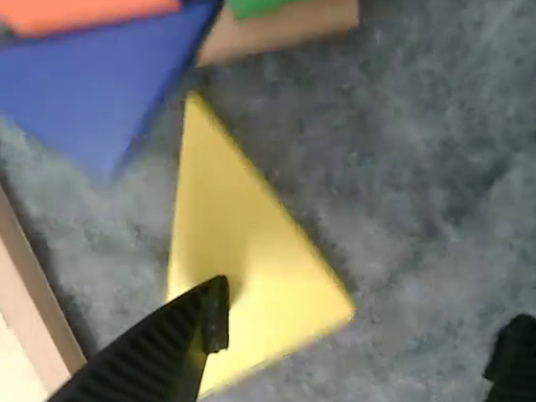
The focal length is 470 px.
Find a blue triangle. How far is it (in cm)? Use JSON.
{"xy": [90, 81], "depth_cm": 10.1}
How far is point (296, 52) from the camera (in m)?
0.105
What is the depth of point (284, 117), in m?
0.111
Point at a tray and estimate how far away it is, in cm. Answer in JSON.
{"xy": [3, 230], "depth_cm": 11.7}
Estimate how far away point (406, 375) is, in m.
0.137
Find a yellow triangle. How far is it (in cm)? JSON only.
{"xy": [248, 230], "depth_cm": 11.5}
